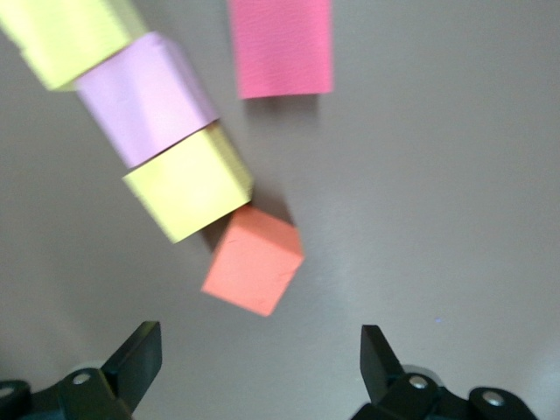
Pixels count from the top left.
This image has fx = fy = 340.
Q: Which one, up or down in the camera frame, makes the tool point straight at the purple block @ (x=144, y=95)?
A: up
Q: Which one, up or down in the camera frame, makes the tool point straight at the yellow block @ (x=195, y=183)?
A: up
Q: Which one, up or down in the camera frame, makes the tool point straight at the orange block @ (x=259, y=253)?
A: up
Q: Would you need to slide right to line up with the yellow block @ (x=195, y=183)? Reply YES or NO.
A: NO
Q: how far is the orange block @ (x=259, y=253) in front of gripper along the direction its pointing
(Unit: centimetres) Number only.
A: 9.9
Q: In gripper-forward terms, how far away is the yellow block @ (x=195, y=183) from the tips, in centimetres? Number only.
A: 8.1
